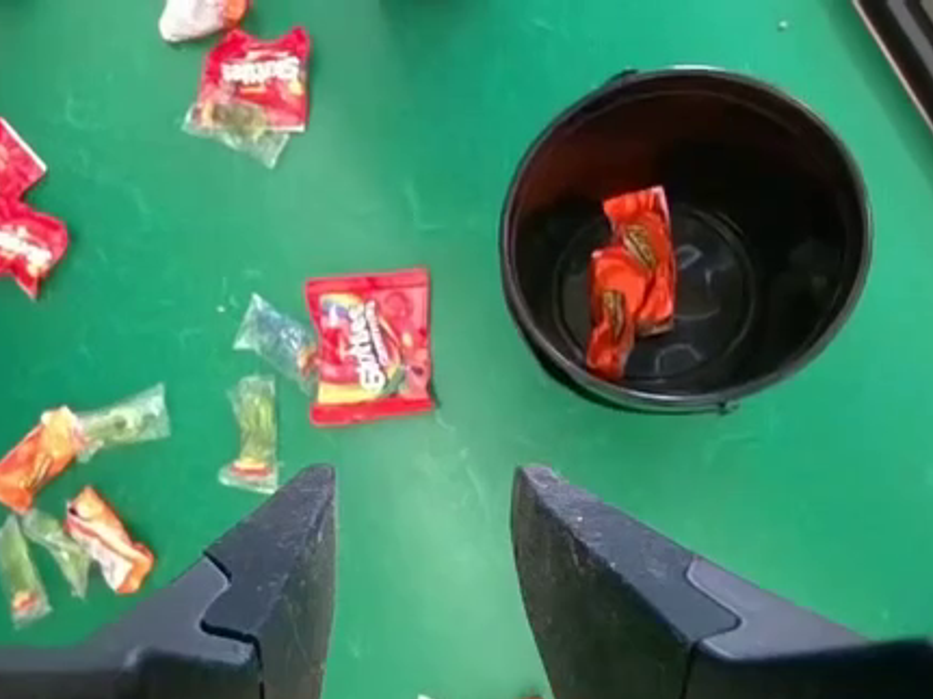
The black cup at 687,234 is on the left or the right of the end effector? Right, that's it.
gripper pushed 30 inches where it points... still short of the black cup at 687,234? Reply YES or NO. NO.
